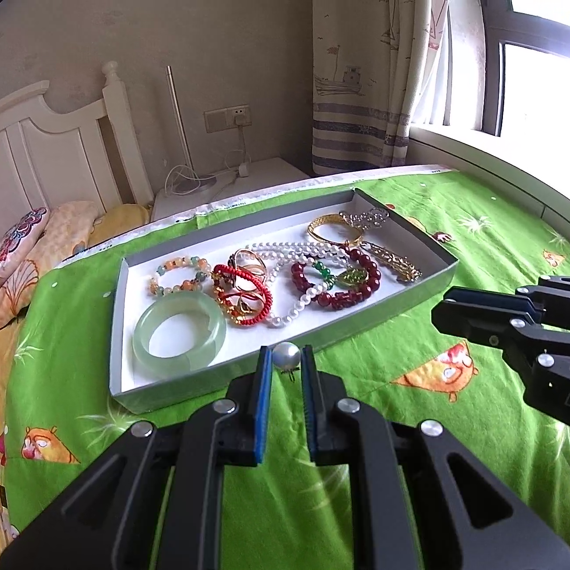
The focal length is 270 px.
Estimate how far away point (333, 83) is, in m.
0.627
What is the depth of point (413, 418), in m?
0.146
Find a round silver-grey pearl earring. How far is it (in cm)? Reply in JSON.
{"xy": [286, 354], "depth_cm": 12.6}
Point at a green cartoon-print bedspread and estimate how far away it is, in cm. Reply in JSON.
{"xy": [375, 351], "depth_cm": 18.7}
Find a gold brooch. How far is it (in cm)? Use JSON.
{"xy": [393, 261], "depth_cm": 24.7}
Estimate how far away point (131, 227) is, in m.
0.718
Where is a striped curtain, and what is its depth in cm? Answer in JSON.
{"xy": [358, 127], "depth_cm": 69.9}
